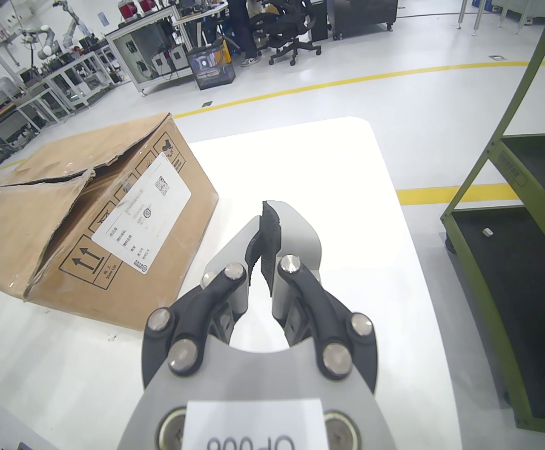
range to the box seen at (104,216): 188 millimetres
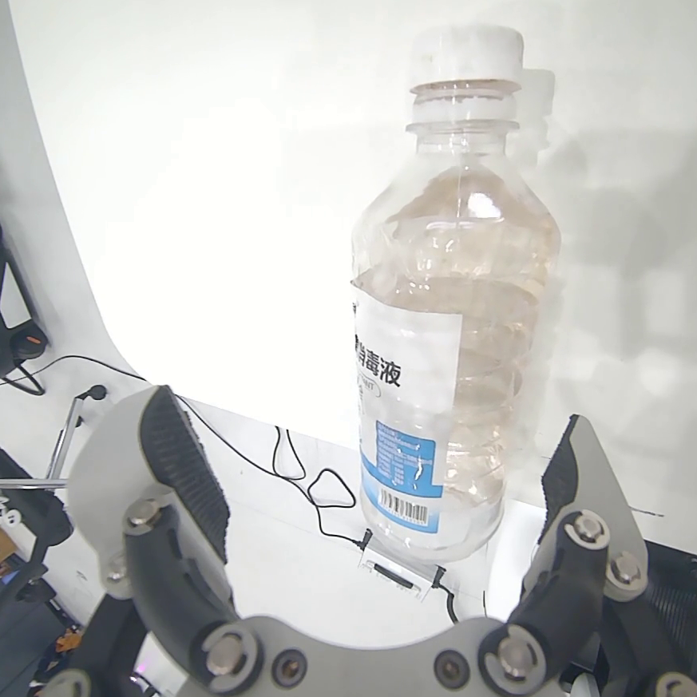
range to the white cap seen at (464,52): 79 millimetres
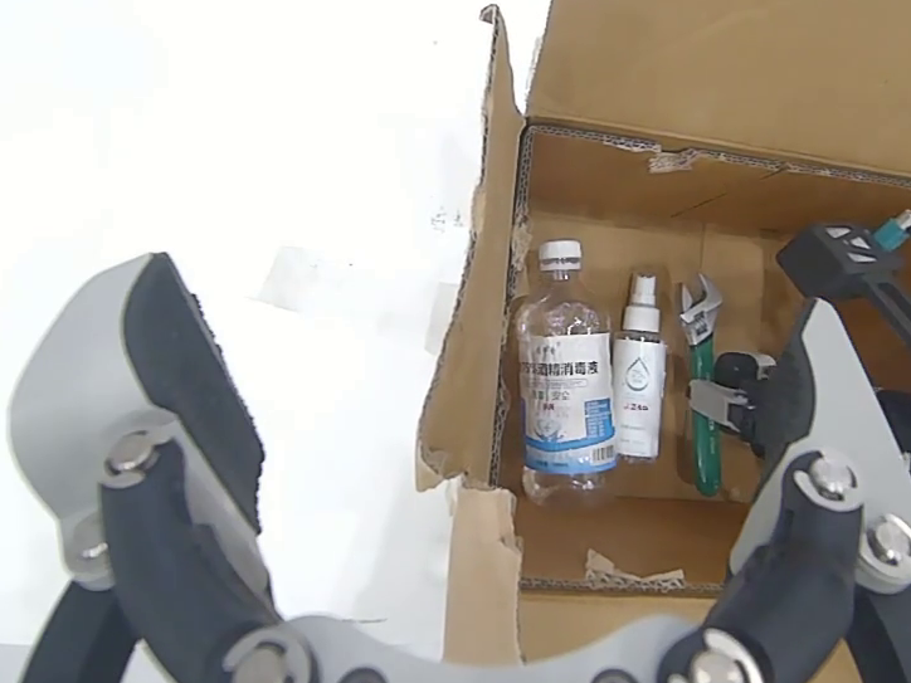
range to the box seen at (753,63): 287 millimetres
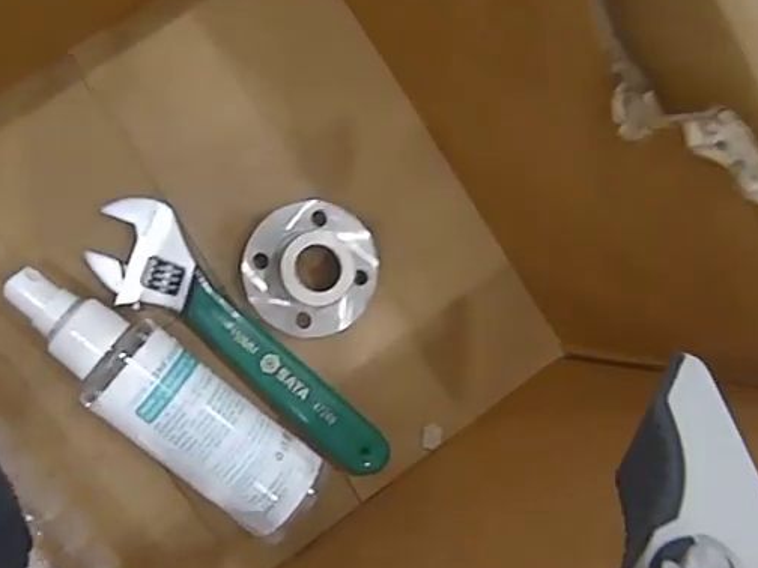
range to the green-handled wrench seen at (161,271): 284 millimetres
